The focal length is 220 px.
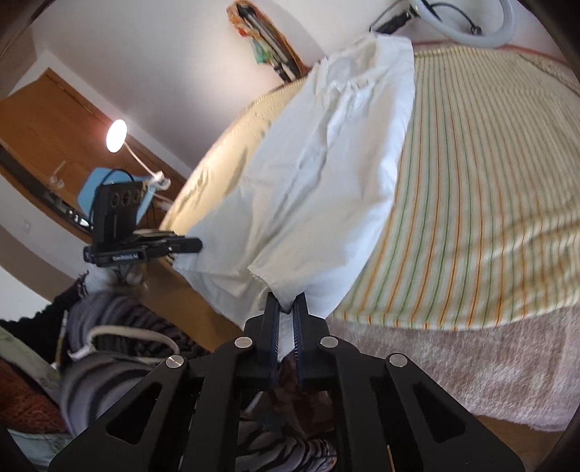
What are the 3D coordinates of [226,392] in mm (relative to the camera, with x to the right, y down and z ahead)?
(-18, 45, 54)

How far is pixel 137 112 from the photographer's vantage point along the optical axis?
1025 millimetres

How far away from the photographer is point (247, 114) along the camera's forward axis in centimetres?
63.2

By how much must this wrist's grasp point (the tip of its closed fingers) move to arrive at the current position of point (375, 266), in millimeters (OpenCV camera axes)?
(73, -15, 43)

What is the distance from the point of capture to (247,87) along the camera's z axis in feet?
2.24

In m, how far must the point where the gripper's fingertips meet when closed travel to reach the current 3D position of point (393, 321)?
0.08

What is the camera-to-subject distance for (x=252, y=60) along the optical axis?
55.2cm

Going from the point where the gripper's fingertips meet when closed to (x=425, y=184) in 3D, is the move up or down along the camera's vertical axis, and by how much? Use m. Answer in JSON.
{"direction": "up", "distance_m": 0.087}

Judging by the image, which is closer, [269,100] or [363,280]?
[363,280]

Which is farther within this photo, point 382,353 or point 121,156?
point 121,156

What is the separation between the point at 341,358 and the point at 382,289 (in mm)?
106

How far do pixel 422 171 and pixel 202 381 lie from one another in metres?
0.23

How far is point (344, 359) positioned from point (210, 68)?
3.034ft

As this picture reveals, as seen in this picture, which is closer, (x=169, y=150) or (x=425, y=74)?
(x=425, y=74)

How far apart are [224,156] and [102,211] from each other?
432 millimetres

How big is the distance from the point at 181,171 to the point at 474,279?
1.86 metres

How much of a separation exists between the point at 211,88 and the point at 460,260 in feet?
3.20

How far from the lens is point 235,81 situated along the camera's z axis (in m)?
0.67

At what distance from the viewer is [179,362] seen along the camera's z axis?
6.5cm

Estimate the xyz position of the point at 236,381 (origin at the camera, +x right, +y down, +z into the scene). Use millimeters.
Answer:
(-16, 48, 64)

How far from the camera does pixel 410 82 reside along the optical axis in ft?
0.74

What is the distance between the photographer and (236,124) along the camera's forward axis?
659 mm

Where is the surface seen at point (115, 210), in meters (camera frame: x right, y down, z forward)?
(-0.185, -0.032, 0.191)

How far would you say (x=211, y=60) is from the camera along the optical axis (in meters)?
0.58

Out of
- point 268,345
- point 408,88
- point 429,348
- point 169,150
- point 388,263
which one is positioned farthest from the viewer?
point 169,150

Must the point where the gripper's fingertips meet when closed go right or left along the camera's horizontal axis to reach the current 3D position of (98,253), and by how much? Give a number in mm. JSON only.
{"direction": "left", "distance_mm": 201}

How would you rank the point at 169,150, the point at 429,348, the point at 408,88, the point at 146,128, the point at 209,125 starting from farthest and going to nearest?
the point at 169,150 > the point at 146,128 > the point at 209,125 > the point at 408,88 > the point at 429,348
